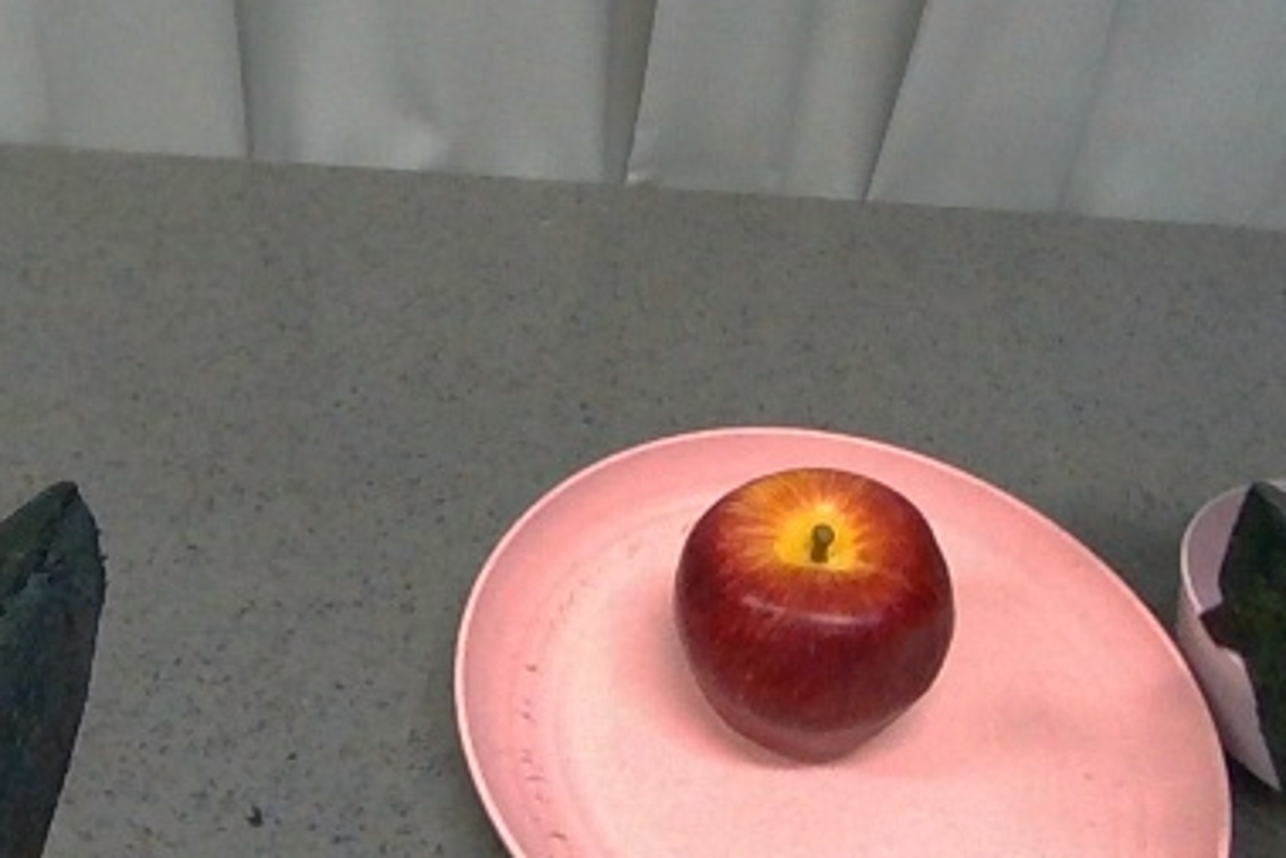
To fit around the apple, the fingers should spread 7.8 cm.
